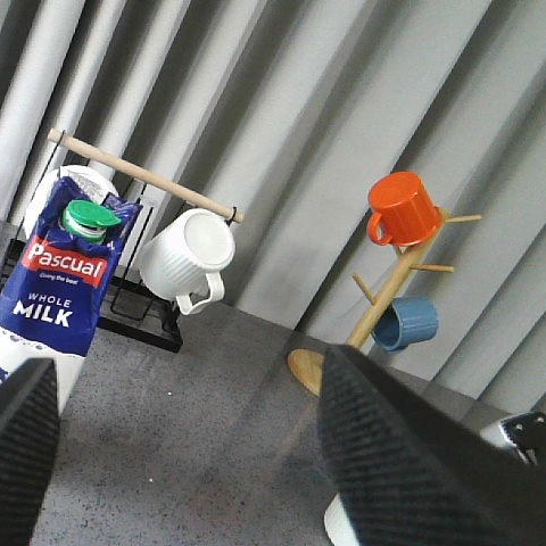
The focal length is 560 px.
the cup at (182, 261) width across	113 millimetres
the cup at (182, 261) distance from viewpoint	598 millimetres
